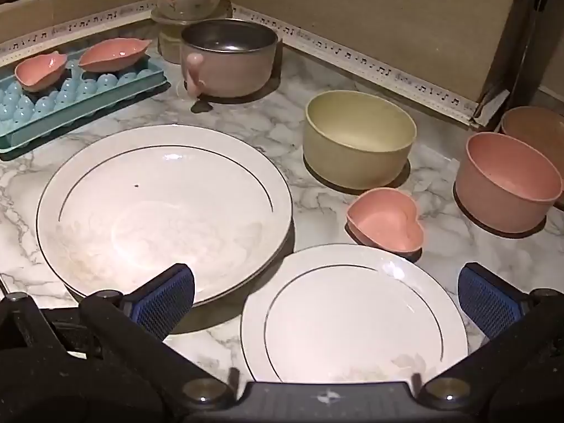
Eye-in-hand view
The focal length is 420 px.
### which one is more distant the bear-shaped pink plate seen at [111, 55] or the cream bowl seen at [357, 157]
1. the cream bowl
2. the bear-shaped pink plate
2.

